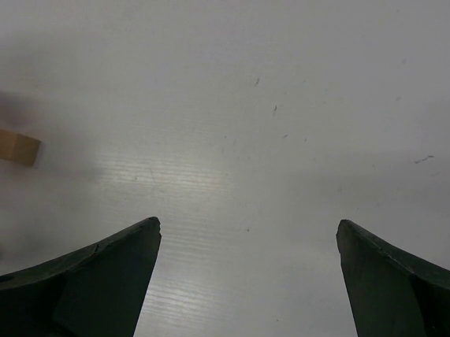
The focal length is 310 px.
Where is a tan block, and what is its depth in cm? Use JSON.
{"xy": [17, 148], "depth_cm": 30.8}
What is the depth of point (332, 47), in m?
0.314
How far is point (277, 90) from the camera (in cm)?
31.5
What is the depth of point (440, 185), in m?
0.285
